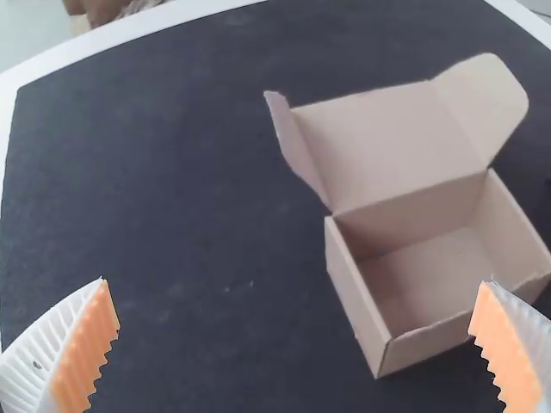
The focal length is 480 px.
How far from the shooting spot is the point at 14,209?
0.560 m

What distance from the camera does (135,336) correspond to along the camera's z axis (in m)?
0.437

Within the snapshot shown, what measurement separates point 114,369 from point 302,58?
0.545 m

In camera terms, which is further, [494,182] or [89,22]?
[89,22]

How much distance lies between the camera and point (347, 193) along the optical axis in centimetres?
41.5

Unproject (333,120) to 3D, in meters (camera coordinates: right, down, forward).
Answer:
(0.036, -0.092, 0.457)

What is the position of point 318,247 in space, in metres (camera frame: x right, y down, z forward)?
(0.022, 0.034, 0.496)

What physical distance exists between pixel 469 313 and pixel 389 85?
41.9cm

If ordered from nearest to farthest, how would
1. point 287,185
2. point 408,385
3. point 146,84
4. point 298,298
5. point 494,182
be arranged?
point 408,385 < point 494,182 < point 298,298 < point 287,185 < point 146,84

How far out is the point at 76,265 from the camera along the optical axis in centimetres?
49.6

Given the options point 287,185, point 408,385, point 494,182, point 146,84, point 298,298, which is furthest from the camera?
point 146,84

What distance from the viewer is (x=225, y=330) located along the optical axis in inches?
17.31

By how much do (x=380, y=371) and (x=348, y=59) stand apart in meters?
0.509

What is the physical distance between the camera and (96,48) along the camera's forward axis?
2.727ft

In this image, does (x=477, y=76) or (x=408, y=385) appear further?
(x=477, y=76)

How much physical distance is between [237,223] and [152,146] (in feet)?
0.621

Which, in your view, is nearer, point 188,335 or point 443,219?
point 188,335

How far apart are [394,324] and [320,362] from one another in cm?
7.9

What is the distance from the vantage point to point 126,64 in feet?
2.523

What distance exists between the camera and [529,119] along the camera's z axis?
0.614 metres

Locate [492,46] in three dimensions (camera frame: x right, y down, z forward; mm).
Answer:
(357, -307, 748)

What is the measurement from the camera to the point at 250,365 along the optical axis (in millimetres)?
416

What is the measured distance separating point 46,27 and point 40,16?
0.370 meters
